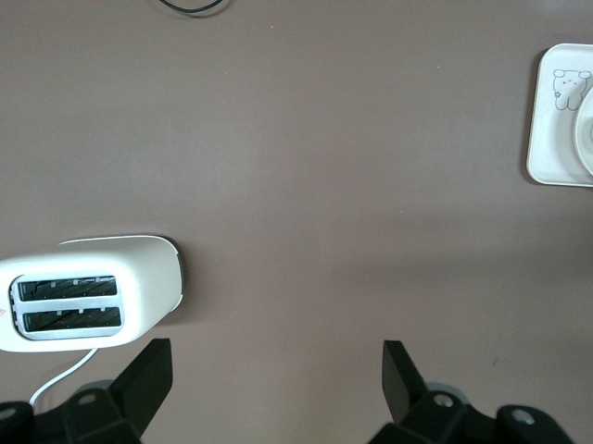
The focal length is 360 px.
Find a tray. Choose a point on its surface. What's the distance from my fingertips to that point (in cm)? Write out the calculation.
Where the fingertips would meet: at (276, 361), depth ≈ 16.4 cm
Tray: at (556, 120), depth ≈ 58.0 cm
Ahead = object depth − fingertip depth = 58.0 − 16.4 = 41.6 cm
Right of the fingertips ≈ 42.9 cm
Down from the fingertips ≈ -23.4 cm
Total distance = √(ahead² + right² + down²) = √(41.6² + 42.9² + (-23.4)²) = 64.2 cm
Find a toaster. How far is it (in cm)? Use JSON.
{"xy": [93, 297], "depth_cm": 46.4}
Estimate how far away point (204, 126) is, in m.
0.588
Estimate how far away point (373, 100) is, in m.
0.583
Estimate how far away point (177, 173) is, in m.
0.596
